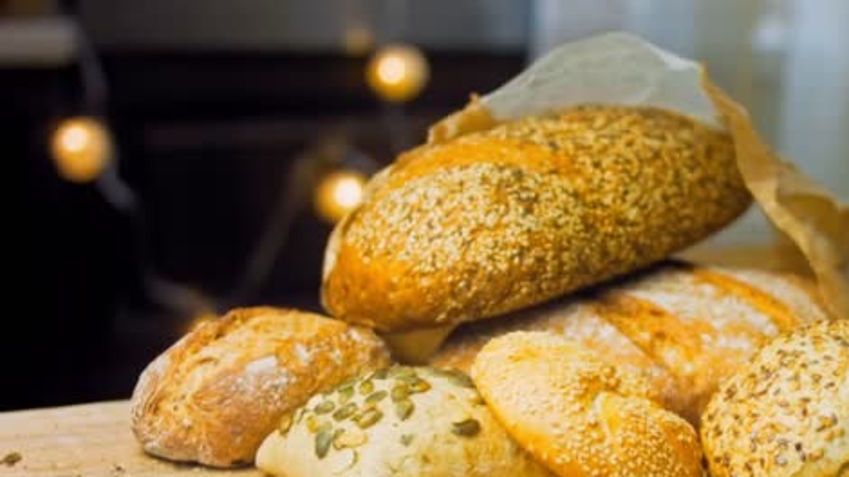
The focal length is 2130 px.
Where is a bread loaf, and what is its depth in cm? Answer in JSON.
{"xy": [528, 215], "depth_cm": 111.8}
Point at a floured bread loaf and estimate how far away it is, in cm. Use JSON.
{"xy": [663, 327], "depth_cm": 113.1}
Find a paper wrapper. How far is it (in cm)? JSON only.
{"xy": [765, 174], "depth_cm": 121.7}
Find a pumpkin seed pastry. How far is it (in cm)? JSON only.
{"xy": [401, 452], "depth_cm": 98.9}
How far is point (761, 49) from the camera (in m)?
1.740
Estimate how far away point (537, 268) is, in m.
1.114
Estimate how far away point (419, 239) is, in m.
1.105
